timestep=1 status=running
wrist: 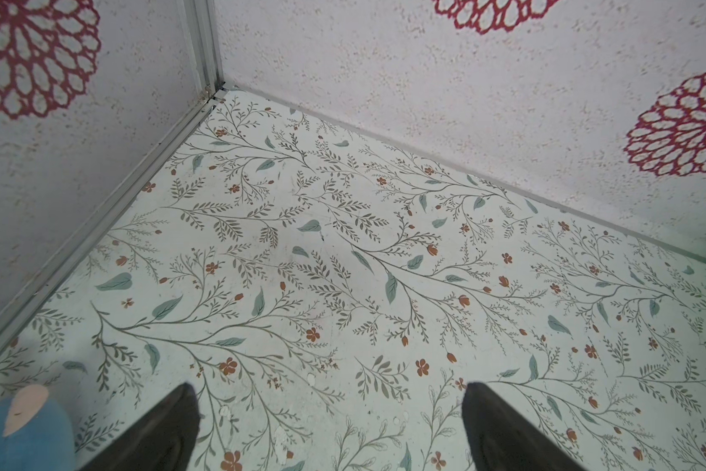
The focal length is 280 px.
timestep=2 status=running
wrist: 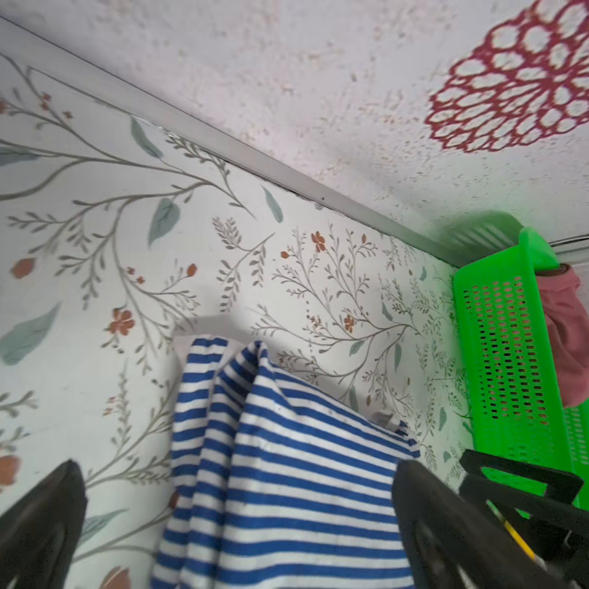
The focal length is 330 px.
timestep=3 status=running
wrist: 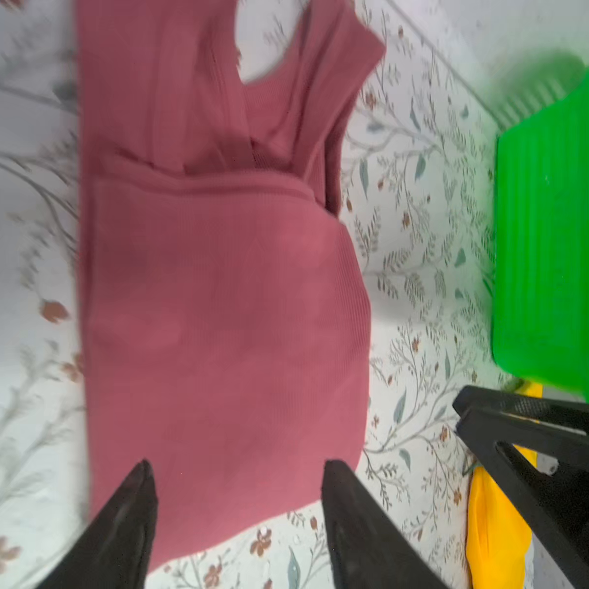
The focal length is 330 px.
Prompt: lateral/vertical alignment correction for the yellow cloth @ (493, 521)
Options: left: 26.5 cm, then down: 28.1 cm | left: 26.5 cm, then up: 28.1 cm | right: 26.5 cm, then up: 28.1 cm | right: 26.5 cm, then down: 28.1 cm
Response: right: 26.5 cm, then down: 28.1 cm

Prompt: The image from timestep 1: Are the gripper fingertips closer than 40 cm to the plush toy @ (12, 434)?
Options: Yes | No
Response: Yes

